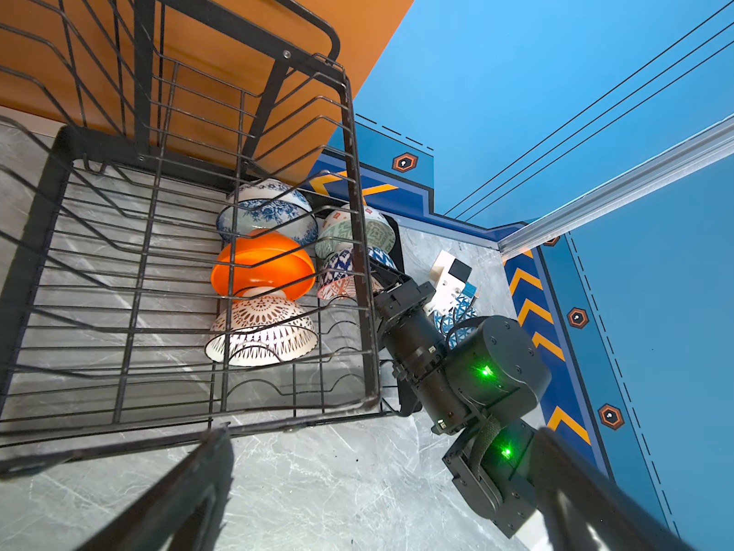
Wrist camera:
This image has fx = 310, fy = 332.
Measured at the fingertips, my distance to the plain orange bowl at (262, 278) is 11.6 inches.
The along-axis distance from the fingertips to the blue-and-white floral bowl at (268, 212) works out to 11.2 inches.
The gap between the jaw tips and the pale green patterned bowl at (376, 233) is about 14.0 inches.
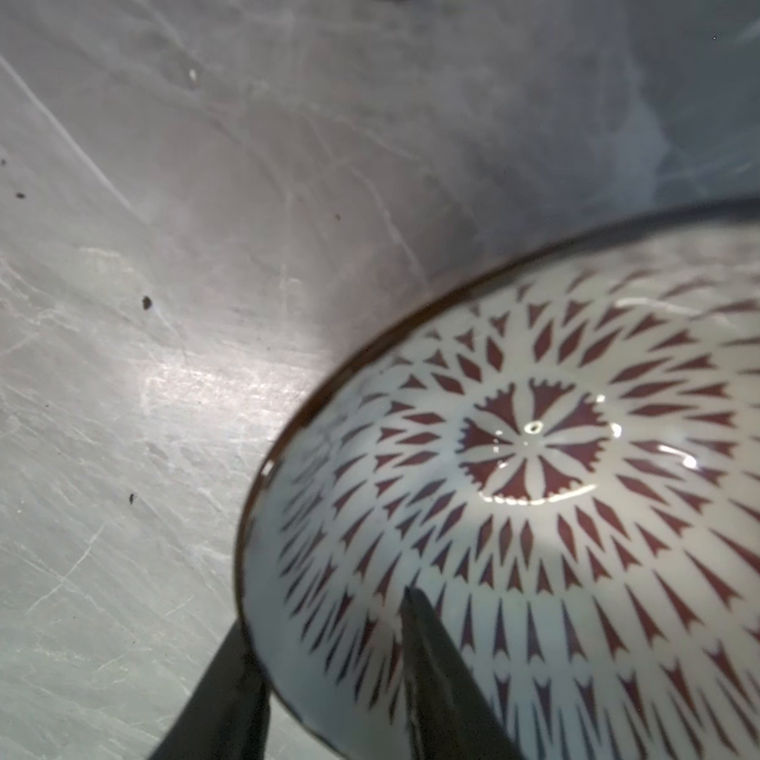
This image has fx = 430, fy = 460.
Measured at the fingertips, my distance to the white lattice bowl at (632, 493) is 2.9 inches.
